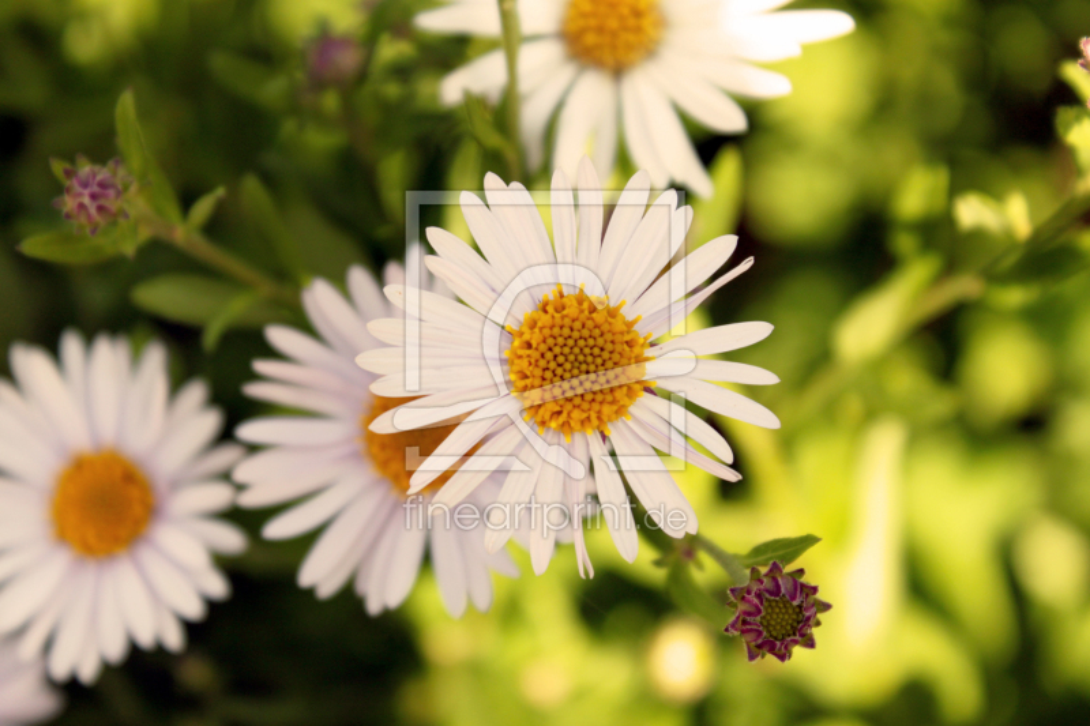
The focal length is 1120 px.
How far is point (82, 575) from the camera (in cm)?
12.2
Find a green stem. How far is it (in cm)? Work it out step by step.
Location: (222, 260)
Edge pixels: (142, 219), (299, 303)
Apparent size = √((299 - 142)² + (303 - 219)²) = 178 px
Actual size ≈ 1.8 cm
Distance = focal length · actual size / apparent size = 1120 · 1.8 / 178 = 11.3 cm
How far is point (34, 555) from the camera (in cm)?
12.3
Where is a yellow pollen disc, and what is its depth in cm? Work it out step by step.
Location: (577, 363)
Edge pixels: (559, 286), (589, 432)
Apparent size = √((589 - 559)² + (432 - 286)²) = 149 px
Actual size ≈ 1.2 cm
Distance = focal length · actual size / apparent size = 1120 · 1.2 / 149 = 9.0 cm
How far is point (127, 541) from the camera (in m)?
0.122
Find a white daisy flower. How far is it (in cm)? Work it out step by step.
Location: (570, 354)
Edge pixels: (463, 195), (692, 530)
Apparent size = √((692 - 463)² + (530 - 195)²) = 406 px
Actual size ≈ 3.4 cm
Distance = focal length · actual size / apparent size = 1120 · 3.4 / 406 = 9.4 cm
